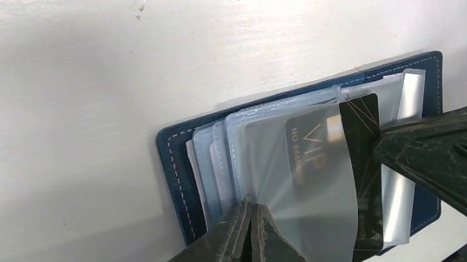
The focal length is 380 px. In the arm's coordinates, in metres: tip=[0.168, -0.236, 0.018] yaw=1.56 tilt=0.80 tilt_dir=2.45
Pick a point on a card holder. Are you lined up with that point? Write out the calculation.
Card holder: pixel (172, 137)
Where the gripper would land if lowered vertically: (235, 199)
Gap right in the image ≈ -0.026 m
Gap up in the image ≈ 0.031 m
Image right, in the arm's axes = (cos(yaw), sin(yaw)) = (cos(1.56), sin(1.56)) = (0.011, 1.000)
Image up, in the arm's axes = (-sin(yaw), cos(yaw)) = (-1.000, 0.011)
Move = gap right · image right + gap up · image up = -0.026 · (0.011, 1.000) + 0.031 · (-1.000, 0.011) = (-0.031, -0.026) m
New position = tip + move = (0.168, -0.236) + (-0.031, -0.026) = (0.137, -0.262) m
Length of the move = √((-0.031)² + (-0.026)²) = 0.040 m
Lined up (within 0.02 m)? 0.040 ≥ 0.02, so no
